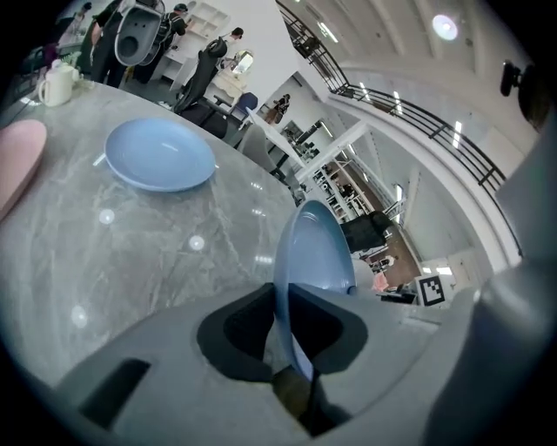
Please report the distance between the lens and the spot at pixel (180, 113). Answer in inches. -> about 31.9 inches
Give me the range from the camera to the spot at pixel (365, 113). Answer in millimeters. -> about 2418 millimeters
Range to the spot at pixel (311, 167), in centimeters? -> about 331.8 centimeters
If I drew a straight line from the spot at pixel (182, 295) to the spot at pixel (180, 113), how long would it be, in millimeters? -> about 1427 millimeters
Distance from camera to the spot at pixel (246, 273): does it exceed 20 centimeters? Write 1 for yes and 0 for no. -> 1
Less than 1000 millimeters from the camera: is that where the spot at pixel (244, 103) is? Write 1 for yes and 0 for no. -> 0
